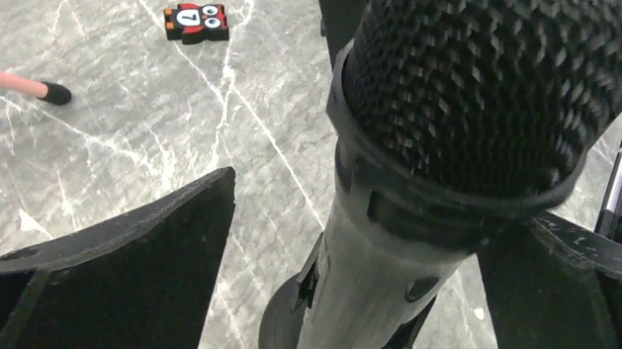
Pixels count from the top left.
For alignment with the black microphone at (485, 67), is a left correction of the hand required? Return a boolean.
False

